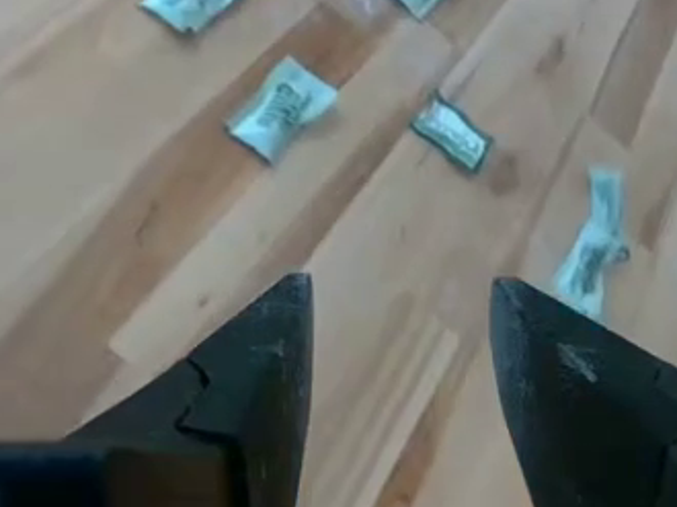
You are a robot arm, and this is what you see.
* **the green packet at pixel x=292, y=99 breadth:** 30 mm.
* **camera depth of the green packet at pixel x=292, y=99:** 349 mm.
